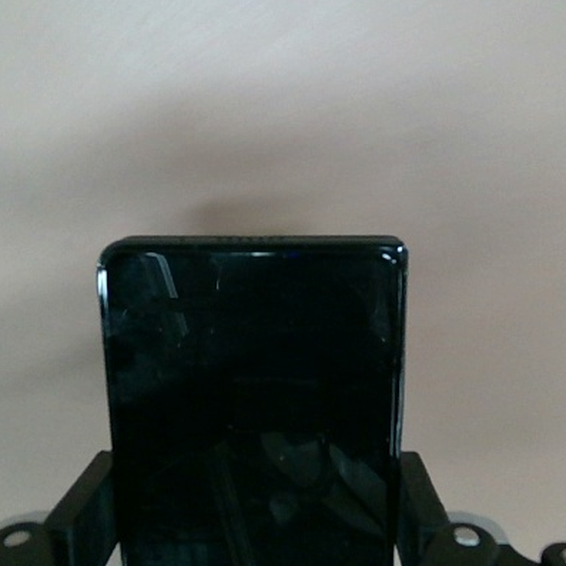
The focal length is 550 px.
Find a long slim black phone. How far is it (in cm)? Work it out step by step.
Location: (254, 347)
Edge pixels: (111, 418), (401, 418)
Size in the image = 401 - 111 = 290 px
Actual size ≈ 7.1 cm
Distance from the camera = focal length × actual size / size in the image = 550 × 7.1 / 290 = 13.5 cm
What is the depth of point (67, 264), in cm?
21.4
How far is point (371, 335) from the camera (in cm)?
13.0
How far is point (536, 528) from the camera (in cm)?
29.0
